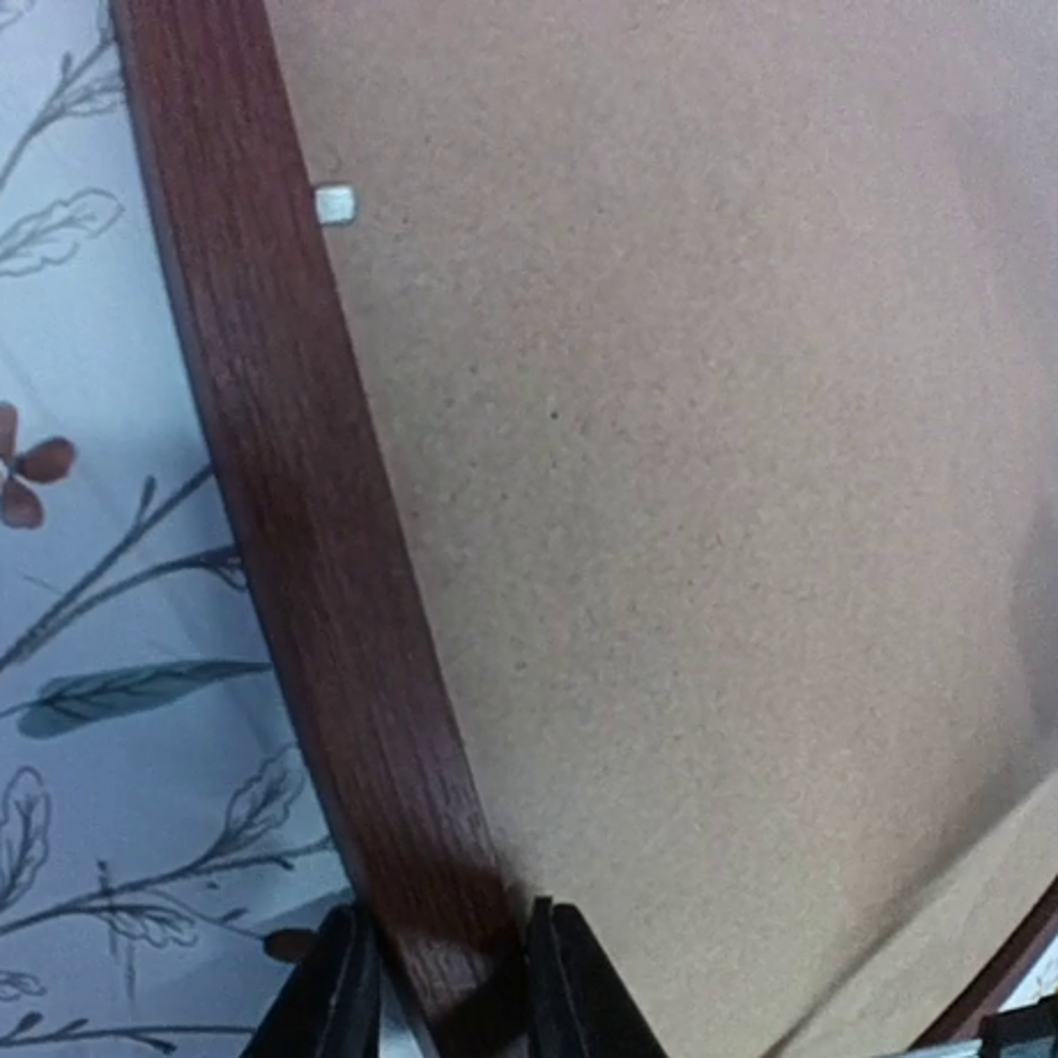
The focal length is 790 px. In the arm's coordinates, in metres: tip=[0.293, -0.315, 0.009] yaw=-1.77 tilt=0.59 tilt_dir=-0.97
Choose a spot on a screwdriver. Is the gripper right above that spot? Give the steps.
Screwdriver: at (1017, 1033)
Spot straight below the gripper: (453, 938)
Error right in the picture ≈ 0.101 m
Error up in the picture ≈ -0.043 m
Picture right, in the arm's axes = (cos(yaw), sin(yaw)) = (cos(-1.77), sin(-1.77)) = (-0.198, -0.980)
Picture up, in the arm's axes = (-sin(yaw), cos(yaw)) = (0.980, -0.198)
Move = error right × picture right + error up × picture up = 0.101 × (-0.198, -0.980) + (-0.043) × (0.980, -0.198) = (-0.062, -0.090) m
Goal = tip + move = (0.293, -0.315) + (-0.062, -0.090) = (0.231, -0.405) m
Distance to move = √((-0.062)² + (-0.090)²) = 0.109 m
Lined up (within 0.02 m)? 0.109 ≥ 0.02, so no
